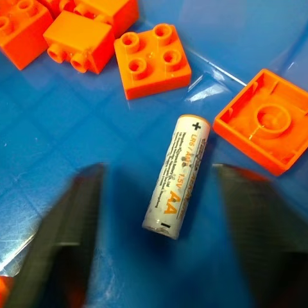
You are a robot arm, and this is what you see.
Operator: Can I get the width of the silver AA battery @ [180, 175]?
Robot: 0.5 inches.
Operator: distance from camera to the silver AA battery @ [180, 175]?
Robot: 3.9 inches.
Operator: Work out how far the blue bin @ [15, 148] is from the camera's viewpoint.
Robot: 5.0 inches.
Operator: Let me know the length of the silver AA battery @ [180, 175].
Robot: 2.0 inches.
